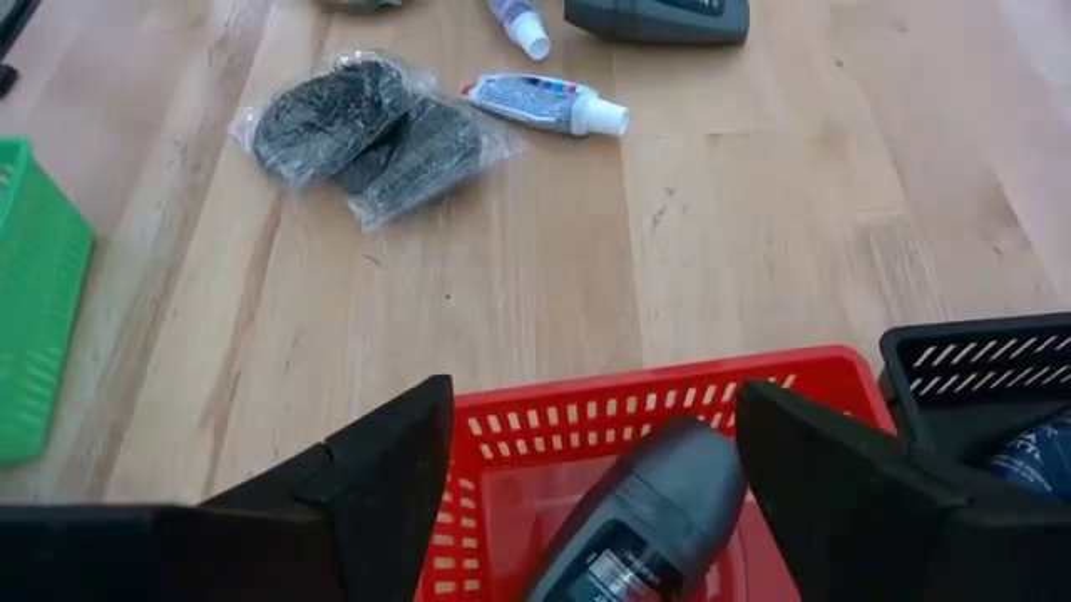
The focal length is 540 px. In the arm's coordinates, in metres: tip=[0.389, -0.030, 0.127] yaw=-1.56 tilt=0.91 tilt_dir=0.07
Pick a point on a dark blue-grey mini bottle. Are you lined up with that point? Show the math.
Dark blue-grey mini bottle: at (645, 519)
Spot straight below the gripper: (590, 487)
Error right in the picture ≈ 0.016 m
Error up in the picture ≈ -0.012 m
Picture right, in the arm's axes = (cos(yaw), sin(yaw)) = (cos(-1.56), sin(-1.56)) = (0.011, -1.000)
Picture up, in the arm's axes = (-sin(yaw), cos(yaw)) = (1.000, 0.011)
Move = error right · picture right + error up · picture up = 0.016 · (0.011, -1.000) + (-0.012) · (1.000, 0.011) = (-0.012, -0.016) m
Target = tip + move = (0.389, -0.030) + (-0.012, -0.016) = (0.377, -0.046) m
Distance to move = √((-0.012)² + (-0.016)²) = 0.02000 m
Lined up (within 0.02 m)? 0.02000 ≥ 0.02, so no
